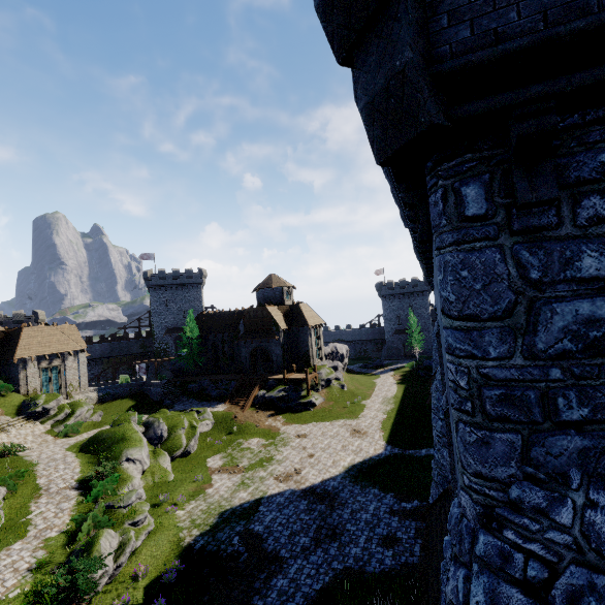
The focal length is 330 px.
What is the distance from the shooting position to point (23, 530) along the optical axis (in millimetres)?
16908

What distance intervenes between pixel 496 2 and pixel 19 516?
26.9 meters

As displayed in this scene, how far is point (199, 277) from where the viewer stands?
68.7 m

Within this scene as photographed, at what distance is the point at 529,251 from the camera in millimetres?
3204

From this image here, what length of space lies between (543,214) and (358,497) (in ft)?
74.1

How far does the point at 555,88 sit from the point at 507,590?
450cm

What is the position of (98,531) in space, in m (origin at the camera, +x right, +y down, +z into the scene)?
(-9.59, 10.78, 15.92)

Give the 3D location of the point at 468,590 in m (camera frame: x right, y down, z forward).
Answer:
(1.70, 2.94, 3.36)

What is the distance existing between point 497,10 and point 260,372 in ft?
156

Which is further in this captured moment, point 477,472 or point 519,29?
point 477,472

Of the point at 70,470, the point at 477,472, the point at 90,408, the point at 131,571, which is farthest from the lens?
the point at 90,408

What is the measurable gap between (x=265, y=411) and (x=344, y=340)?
44734 mm

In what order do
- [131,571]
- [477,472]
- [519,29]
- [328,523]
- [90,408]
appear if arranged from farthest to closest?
[90,408]
[328,523]
[131,571]
[477,472]
[519,29]

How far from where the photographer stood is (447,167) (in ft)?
11.6

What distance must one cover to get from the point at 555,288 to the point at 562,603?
2.72 m

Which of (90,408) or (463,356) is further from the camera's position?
(90,408)

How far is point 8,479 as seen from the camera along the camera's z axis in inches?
791

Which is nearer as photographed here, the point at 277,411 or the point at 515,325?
the point at 515,325

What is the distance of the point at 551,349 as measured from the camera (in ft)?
10.3

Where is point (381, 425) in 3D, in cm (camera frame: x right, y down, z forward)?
(783, 1219, 3255)

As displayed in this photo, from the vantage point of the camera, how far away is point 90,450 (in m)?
25.7

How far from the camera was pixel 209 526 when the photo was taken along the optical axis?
19.5 metres

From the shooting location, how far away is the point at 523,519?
3.11 meters
